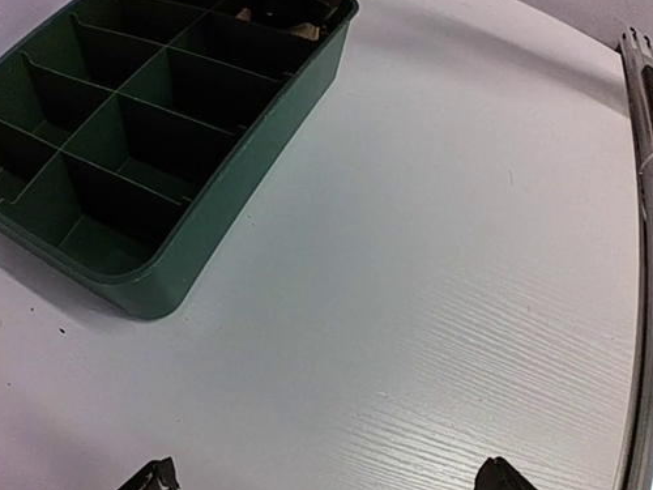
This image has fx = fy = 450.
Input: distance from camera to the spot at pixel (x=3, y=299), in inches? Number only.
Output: 10.4
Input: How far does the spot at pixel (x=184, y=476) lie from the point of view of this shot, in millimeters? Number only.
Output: 228
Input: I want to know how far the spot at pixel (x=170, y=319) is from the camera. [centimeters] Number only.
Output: 27.5
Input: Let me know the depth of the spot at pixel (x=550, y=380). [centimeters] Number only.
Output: 28.0
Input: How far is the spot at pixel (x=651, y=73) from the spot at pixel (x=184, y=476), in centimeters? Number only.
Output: 72.4
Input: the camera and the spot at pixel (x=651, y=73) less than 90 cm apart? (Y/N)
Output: Y
